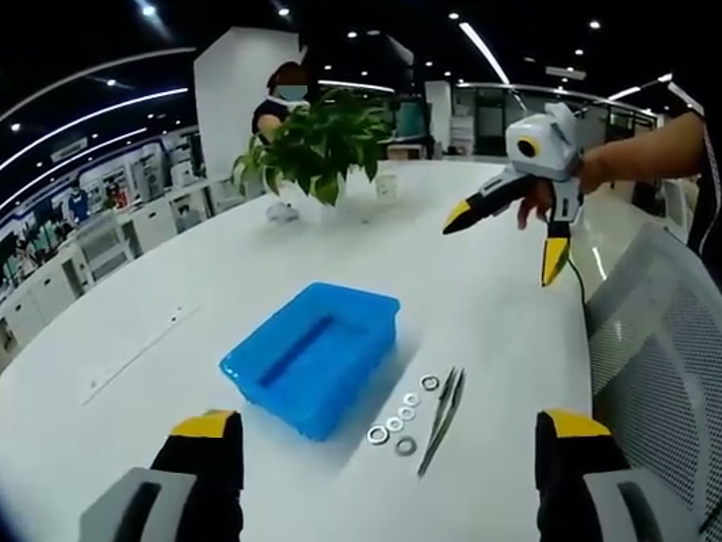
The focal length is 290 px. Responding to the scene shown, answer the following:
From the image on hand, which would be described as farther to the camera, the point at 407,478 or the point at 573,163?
the point at 573,163

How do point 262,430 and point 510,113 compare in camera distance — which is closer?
point 262,430

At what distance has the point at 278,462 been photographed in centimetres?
20.1

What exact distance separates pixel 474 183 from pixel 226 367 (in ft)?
3.428

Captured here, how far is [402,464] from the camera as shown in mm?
191

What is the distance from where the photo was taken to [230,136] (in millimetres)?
3627

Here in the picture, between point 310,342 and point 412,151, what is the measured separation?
3.119 metres

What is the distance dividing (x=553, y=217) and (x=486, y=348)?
0.167 m

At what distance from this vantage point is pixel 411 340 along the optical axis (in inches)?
12.69

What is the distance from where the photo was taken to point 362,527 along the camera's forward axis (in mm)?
145

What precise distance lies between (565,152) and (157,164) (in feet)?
13.903

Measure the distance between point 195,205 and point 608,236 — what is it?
17.262ft

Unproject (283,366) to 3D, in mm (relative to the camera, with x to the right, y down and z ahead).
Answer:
(-89, 106, 302)

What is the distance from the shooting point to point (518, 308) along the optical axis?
343 mm

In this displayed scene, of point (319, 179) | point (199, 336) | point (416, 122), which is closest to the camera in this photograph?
point (199, 336)

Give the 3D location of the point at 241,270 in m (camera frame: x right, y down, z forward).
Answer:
(-0.244, -0.004, 0.551)

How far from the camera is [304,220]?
0.786 m

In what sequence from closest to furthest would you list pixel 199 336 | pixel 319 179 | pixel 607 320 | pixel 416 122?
1. pixel 607 320
2. pixel 199 336
3. pixel 319 179
4. pixel 416 122

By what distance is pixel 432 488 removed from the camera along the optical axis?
0.548ft

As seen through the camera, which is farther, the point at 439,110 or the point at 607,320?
the point at 439,110

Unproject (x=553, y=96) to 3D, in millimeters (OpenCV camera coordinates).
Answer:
(3835, -3725, 4107)

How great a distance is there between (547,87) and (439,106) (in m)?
2.456

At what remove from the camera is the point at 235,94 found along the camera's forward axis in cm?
337.4
